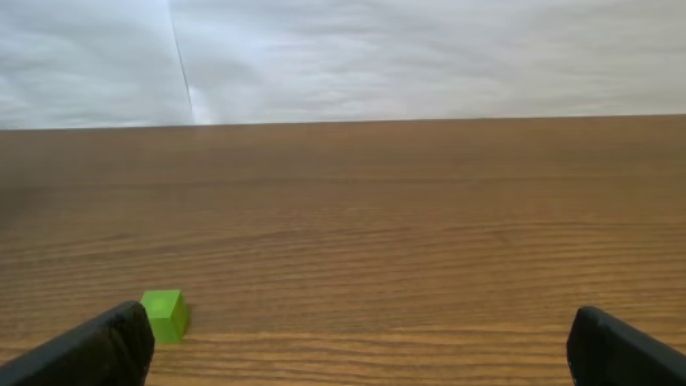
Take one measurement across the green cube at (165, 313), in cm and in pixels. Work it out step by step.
Physical span ≈ 3.6 cm
Edges: (165, 291), (165, 342)
Span in the image = 342 - 291 = 51 px
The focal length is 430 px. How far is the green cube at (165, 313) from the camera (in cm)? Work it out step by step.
Depth = focal length × physical span / span in the image = 430 × 3.6 / 51 = 30.4 cm
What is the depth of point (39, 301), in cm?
34.1
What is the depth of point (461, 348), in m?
0.296
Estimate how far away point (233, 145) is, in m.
0.578
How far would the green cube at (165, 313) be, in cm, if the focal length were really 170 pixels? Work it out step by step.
Depth = focal length × physical span / span in the image = 170 × 3.6 / 51 = 12.0 cm
